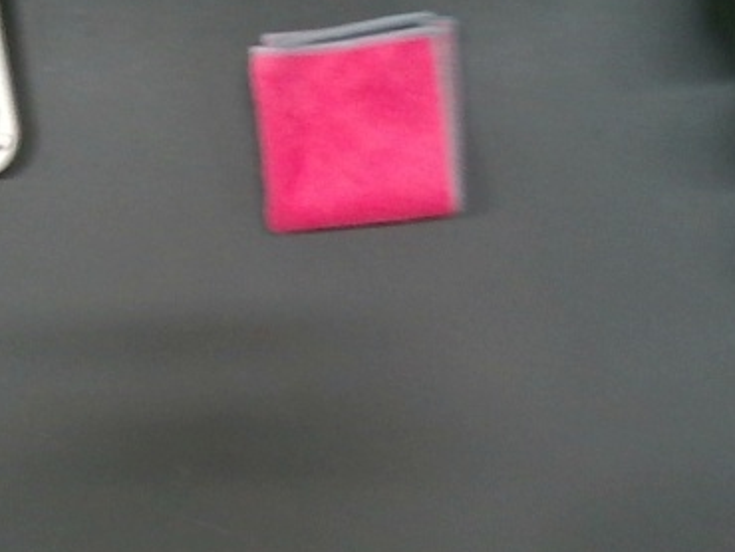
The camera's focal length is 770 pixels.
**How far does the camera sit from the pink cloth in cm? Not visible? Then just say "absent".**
Approx. 47.7 centimetres

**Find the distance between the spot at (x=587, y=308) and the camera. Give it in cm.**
Approx. 50.4 centimetres

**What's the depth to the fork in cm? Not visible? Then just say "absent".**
absent

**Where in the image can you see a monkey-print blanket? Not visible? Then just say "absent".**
absent

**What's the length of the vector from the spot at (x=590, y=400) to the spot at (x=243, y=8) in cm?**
Approx. 33.5 centimetres

